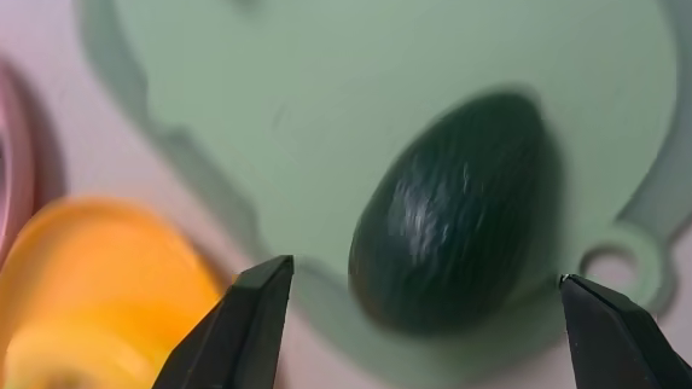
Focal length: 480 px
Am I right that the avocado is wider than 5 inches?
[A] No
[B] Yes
A

